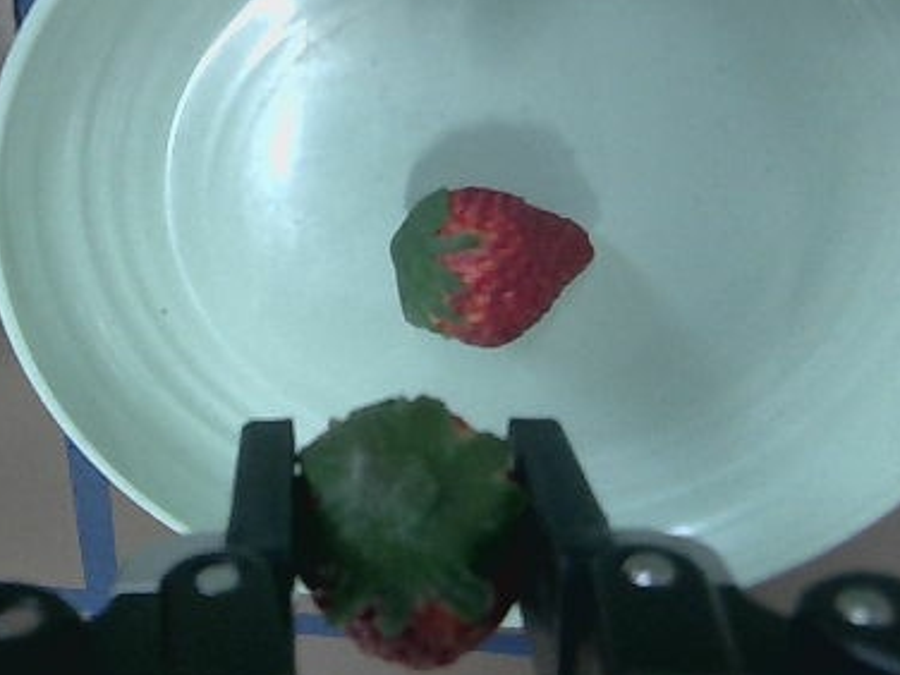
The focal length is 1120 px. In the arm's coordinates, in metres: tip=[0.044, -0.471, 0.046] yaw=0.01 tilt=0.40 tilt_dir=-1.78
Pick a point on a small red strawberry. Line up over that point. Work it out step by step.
Small red strawberry: pixel (484, 259)
Where the gripper would land: (406, 478)
Error right in the image: about 0.012 m
Error up in the image: about -0.002 m
Image right, in the arm's axes = (cos(yaw), sin(yaw)) = (cos(0.01), sin(0.01)) = (1.000, 0.010)
Image up, in the arm's axes = (-sin(yaw), cos(yaw)) = (-0.010, 1.000)
Move = error right * image right + error up * image up = 0.012 * (1.000, 0.010) + (-0.002) * (-0.010, 1.000) = (0.012, -0.002) m
Goal = tip + move = (0.044, -0.471) + (0.012, -0.002) = (0.056, -0.473) m
Length of the move = sqrt(0.012^2 + (-0.002)^2) = 0.012 m
Lined up to begin with (within 0.02 m)? 0.012 < 0.02, so yes
